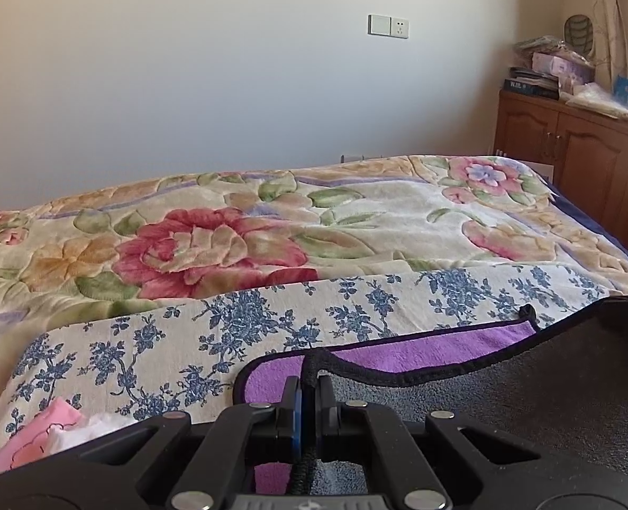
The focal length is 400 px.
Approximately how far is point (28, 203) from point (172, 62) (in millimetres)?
820

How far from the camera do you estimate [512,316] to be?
14.54 inches

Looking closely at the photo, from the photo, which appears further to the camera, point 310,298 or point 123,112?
point 123,112

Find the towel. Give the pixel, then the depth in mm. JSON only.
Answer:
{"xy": [588, 394], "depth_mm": 179}

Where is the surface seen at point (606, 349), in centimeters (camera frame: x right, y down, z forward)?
(18.7, 5.5, 19.5)

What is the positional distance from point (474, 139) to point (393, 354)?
1.668 metres

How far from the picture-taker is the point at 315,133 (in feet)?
5.013

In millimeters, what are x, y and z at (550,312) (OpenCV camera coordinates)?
(261, 57, 375)

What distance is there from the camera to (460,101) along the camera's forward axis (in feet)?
5.229

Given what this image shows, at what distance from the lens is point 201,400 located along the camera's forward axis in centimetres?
26.5

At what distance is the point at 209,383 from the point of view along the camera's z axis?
0.281 metres

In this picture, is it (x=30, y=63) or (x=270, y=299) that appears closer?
(x=270, y=299)

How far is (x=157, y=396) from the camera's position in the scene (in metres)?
0.266

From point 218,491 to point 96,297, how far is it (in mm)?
434

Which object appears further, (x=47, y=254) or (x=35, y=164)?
(x=35, y=164)

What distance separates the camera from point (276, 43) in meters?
1.330

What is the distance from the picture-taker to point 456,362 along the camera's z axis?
0.985 feet

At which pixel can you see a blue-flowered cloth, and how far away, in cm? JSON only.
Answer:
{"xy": [160, 346], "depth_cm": 31.9}

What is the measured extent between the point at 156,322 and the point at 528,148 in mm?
1669
